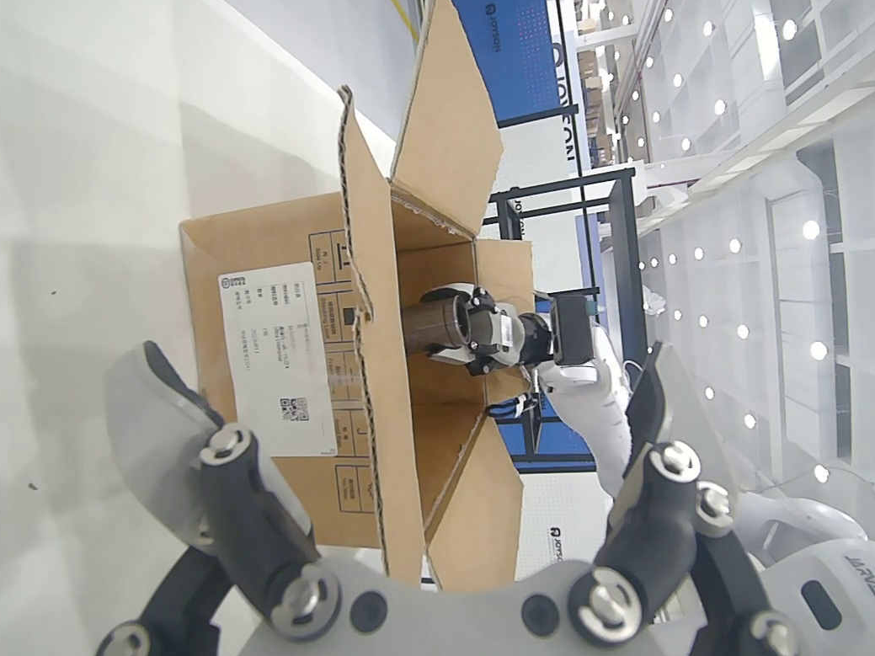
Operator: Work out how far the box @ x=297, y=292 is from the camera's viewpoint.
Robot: about 26 cm
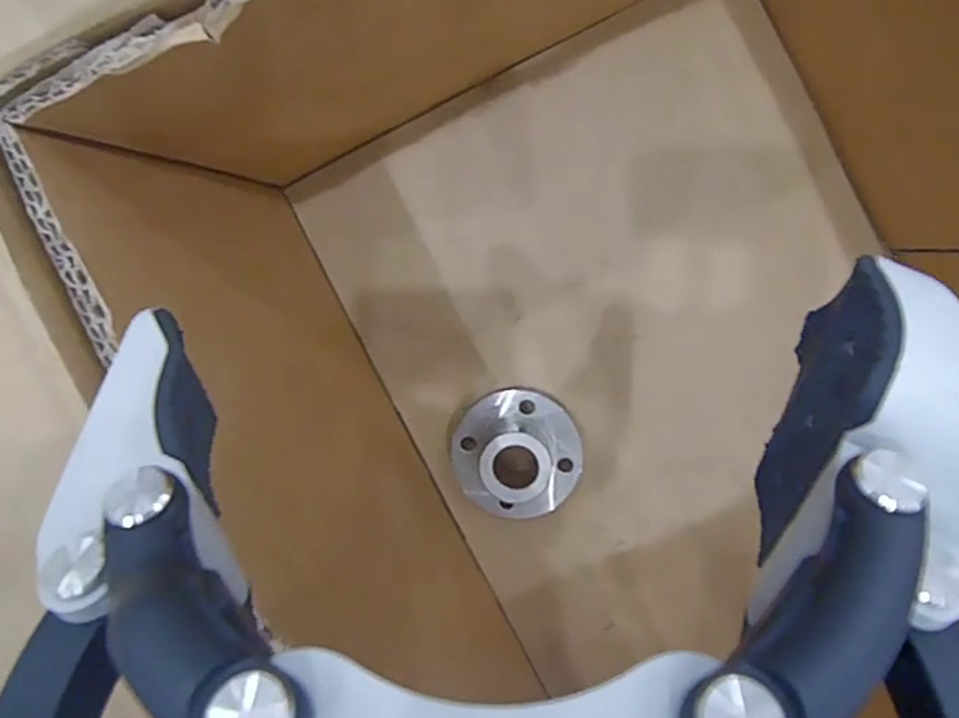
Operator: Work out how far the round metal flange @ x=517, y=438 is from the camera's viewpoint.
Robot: about 27 cm
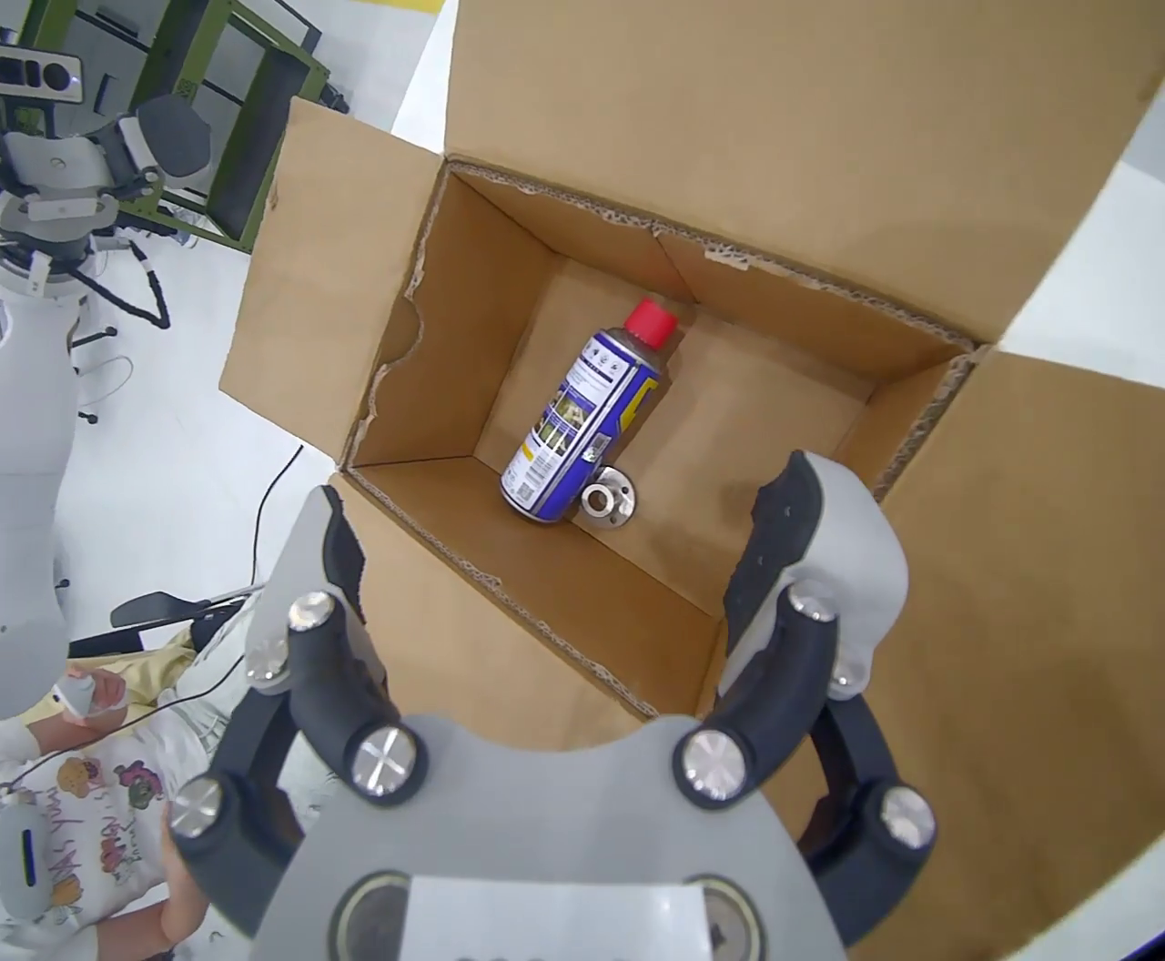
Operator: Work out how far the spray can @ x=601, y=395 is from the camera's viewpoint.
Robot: about 33 cm
